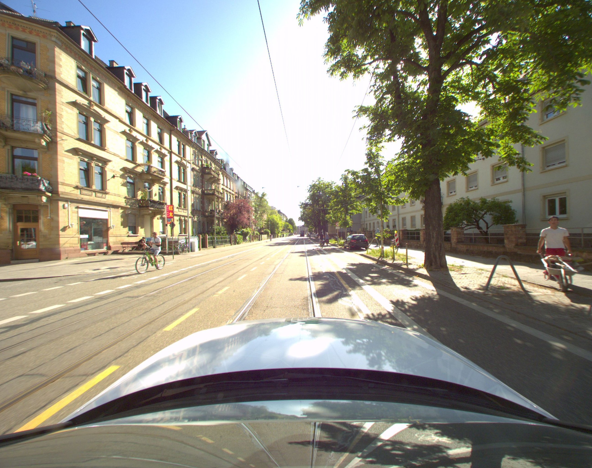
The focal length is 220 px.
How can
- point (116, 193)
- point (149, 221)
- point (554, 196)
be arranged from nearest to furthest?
1. point (554, 196)
2. point (116, 193)
3. point (149, 221)

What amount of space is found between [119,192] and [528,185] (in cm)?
3241

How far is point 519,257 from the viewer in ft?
30.2

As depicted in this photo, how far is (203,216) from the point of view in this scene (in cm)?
3759

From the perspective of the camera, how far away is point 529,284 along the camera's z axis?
5782mm

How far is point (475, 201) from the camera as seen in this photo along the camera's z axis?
1608cm

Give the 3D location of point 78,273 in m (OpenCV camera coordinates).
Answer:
(-9.70, 1.76, 10.10)

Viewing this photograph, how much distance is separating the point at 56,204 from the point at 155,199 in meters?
8.69

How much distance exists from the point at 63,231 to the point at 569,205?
105 feet

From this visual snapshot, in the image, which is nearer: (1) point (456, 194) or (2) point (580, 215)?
(2) point (580, 215)

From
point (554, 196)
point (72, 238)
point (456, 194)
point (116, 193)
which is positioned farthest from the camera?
point (456, 194)

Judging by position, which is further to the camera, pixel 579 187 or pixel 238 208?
pixel 238 208

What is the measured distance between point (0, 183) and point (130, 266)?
394 inches

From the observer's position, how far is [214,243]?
27138 millimetres

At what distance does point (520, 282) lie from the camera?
566 cm

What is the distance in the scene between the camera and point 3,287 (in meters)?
7.19

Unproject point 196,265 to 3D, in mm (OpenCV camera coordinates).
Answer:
(-4819, 1526, 10841)

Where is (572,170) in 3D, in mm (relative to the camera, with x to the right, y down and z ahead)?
(15471, -3535, 12134)

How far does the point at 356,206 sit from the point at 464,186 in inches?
406

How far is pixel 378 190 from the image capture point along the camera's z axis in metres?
13.3

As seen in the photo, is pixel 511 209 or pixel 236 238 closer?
pixel 511 209

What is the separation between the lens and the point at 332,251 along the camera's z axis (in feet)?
62.2

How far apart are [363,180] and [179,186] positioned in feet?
86.5
